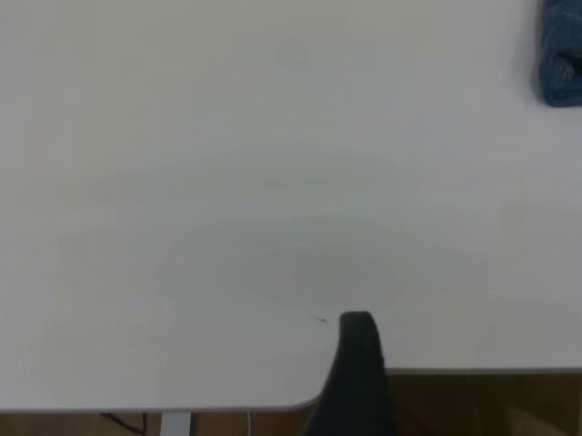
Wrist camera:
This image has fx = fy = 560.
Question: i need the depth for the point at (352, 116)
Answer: 49.5 cm

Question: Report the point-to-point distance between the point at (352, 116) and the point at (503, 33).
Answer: 17.1 cm

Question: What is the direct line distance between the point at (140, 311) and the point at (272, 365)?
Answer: 10.8 cm

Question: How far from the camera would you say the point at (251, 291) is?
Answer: 42.0 cm

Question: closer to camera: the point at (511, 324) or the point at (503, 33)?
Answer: the point at (511, 324)

